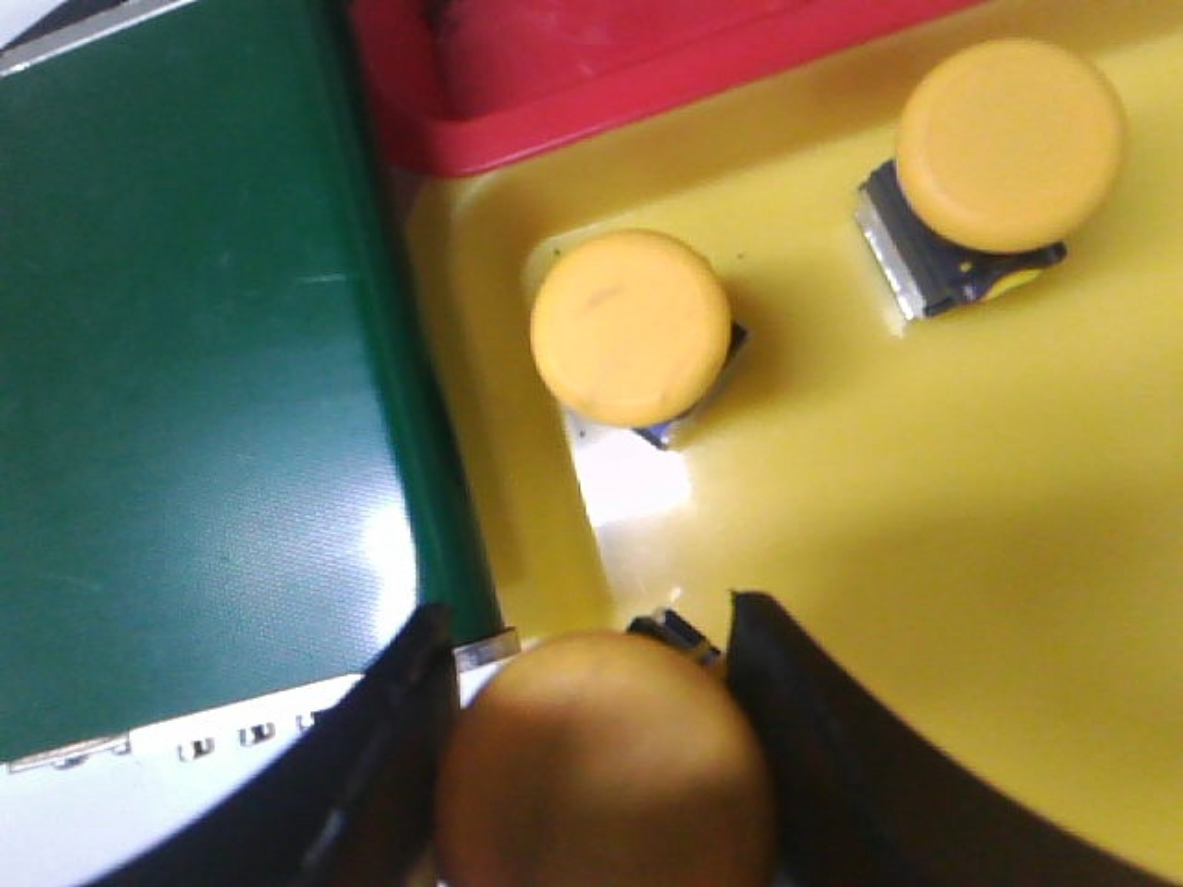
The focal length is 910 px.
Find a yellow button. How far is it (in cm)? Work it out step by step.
Position in the image: (1012, 128)
Opposite edges: (1010, 39), (1010, 252)
Span in the image = 252 − 39 = 213 px
Actual span ≈ 3.9 cm
Depth = focal length × actual span / span in the image = 910 × 3.9 / 213 = 16.7 cm
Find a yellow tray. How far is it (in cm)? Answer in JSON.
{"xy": [951, 488], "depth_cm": 23.4}
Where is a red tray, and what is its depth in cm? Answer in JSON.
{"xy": [483, 84], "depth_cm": 25.8}
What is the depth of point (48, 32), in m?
0.21
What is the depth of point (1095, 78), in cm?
16.3
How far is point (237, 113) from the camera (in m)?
0.20
